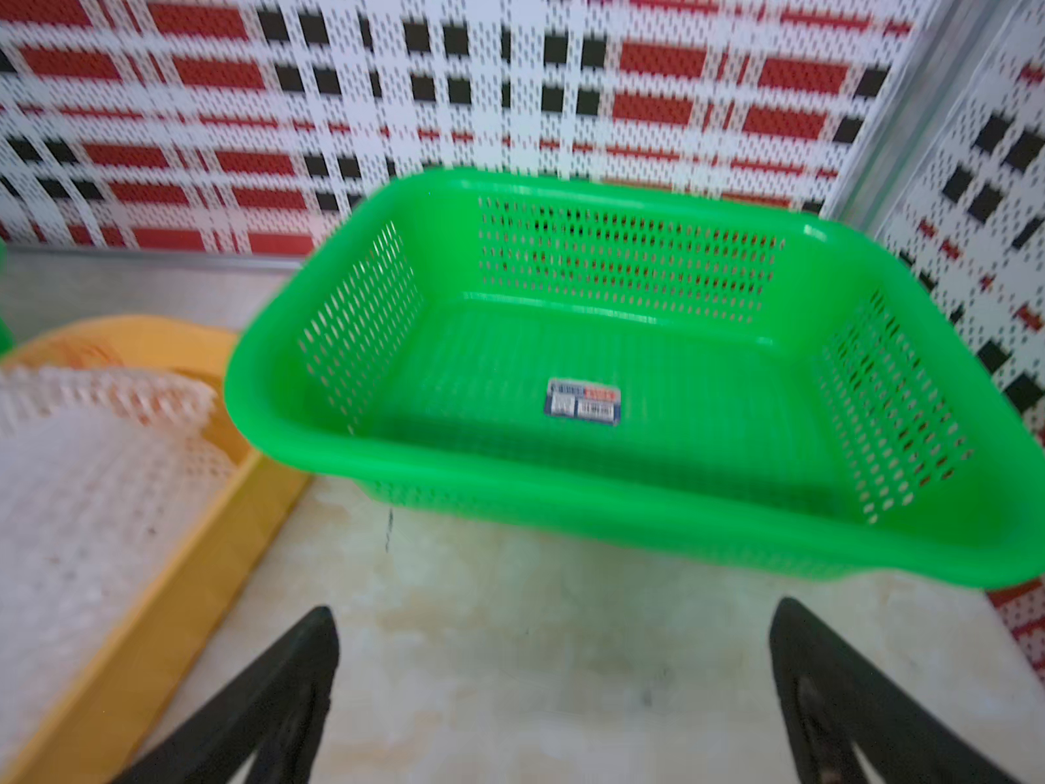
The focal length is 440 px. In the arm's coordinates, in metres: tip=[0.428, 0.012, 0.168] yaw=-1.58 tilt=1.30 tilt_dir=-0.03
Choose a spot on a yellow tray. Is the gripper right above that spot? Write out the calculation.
Yellow tray: pixel (80, 747)
Going straight down, the gripper lands at: (524, 769)
Error right in the image ≈ -0.153 m
Error up in the image ≈ -0.004 m
Image right, in the arm's axes = (cos(yaw), sin(yaw)) = (cos(-1.58), sin(-1.58)) = (-0.009, -1.000)
Image up, in the arm's axes = (-sin(yaw), cos(yaw)) = (1.000, -0.009)
Move = error right × image right + error up × image up = -0.153 × (-0.009, -1.000) + (-0.004) × (1.000, -0.009) = (-0.003, 0.153) m
Target = tip + move = (0.428, 0.012) + (-0.003, 0.153) = (0.425, 0.165) m
Distance to move = √((-0.003)² + 0.153²) = 0.153 m
Lined up (within 0.02 m)? 0.153 ≥ 0.02, so no
